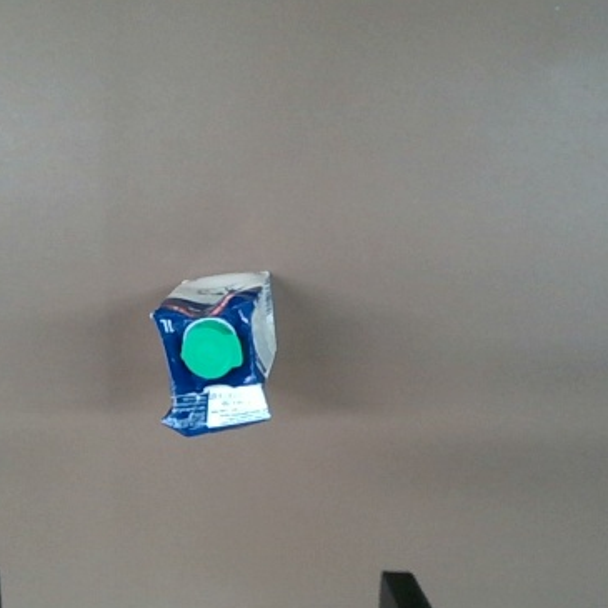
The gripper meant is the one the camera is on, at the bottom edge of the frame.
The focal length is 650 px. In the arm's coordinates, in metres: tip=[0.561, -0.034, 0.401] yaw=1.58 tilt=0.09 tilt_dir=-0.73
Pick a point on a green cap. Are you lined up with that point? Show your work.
Green cap: pixel (210, 350)
Going straight down, the gripper lands at: (237, 392)
Offset right in the picture ≈ -0.015 m
Offset up in the picture ≈ 0.024 m
Picture right, in the arm's axes = (cos(yaw), sin(yaw)) = (cos(1.58), sin(1.58)) = (-0.009, 1.000)
Picture up, in the arm's axes = (-sin(yaw), cos(yaw)) = (-1.000, -0.009)
Move = offset right × picture right + offset up × picture up = -0.015 × (-0.009, 1.000) + 0.024 × (-1.000, -0.009) = (-0.024, -0.015) m
Target = tip + move = (0.561, -0.034) + (-0.024, -0.015) = (0.537, -0.049) m
Distance to move = √((-0.024)² + (-0.015)²) = 0.028 m
Lined up (within 0.02 m)? 0.028 ≥ 0.02, so no
